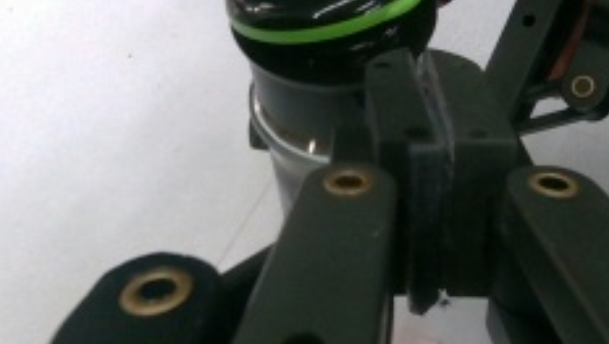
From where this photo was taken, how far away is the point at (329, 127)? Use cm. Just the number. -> 12.2
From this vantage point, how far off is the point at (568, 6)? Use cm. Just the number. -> 12.4
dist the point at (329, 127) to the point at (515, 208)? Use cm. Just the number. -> 5.5
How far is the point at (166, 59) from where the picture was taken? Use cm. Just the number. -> 34.5
